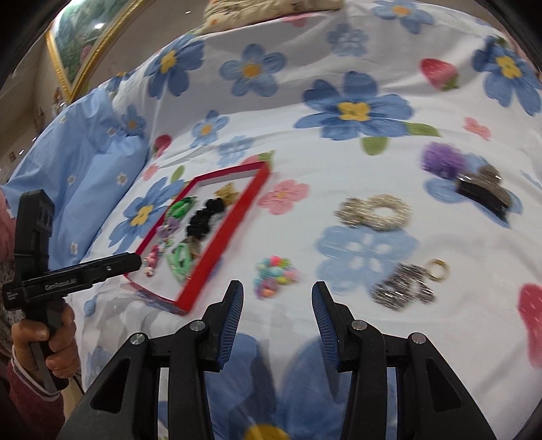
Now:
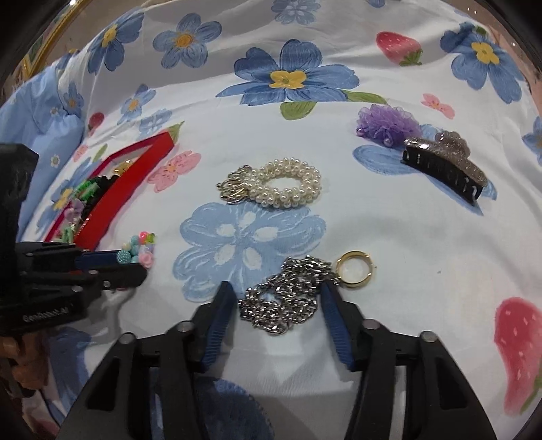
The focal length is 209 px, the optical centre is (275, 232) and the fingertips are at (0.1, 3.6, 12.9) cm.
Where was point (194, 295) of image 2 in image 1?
[339, 290]
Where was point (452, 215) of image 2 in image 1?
[491, 230]
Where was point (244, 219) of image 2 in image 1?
[365, 238]
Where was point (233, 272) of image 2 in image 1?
[364, 274]
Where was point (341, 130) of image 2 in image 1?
[411, 164]
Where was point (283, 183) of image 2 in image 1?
[384, 211]
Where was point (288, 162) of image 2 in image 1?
[385, 196]
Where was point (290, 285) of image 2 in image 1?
[403, 280]
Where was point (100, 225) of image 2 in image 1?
[222, 243]
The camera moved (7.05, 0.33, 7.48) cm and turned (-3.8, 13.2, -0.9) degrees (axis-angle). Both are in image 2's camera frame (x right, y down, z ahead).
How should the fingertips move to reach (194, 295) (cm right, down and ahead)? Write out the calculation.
In image 1: (339, 290)
Lens distortion: too large to triangulate
Depth by eye ≈ 12.6 cm
Right of the camera ≈ -5.3 cm
Down from the camera ≈ 4.2 cm
Offset = (right, down, depth) - fingertips = (-5.3, 4.2, 12.6) - (0.1, 3.6, 12.9) = (-5.4, 0.6, -0.3) cm
Would closing now pinch that exact spot? no
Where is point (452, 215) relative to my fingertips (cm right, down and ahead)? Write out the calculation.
In image 1: (491, 230)
Lens distortion: too large to triangulate
Depth by eye ≈ 11.9 cm
Right of the camera ≈ 13.8 cm
Down from the camera ≈ -1.3 cm
Offset = (right, down, depth) - fingertips = (13.8, -1.3, 11.9) - (0.1, 3.6, 12.9) = (13.7, -4.9, -1.0) cm
Would closing now pinch that exact spot? no
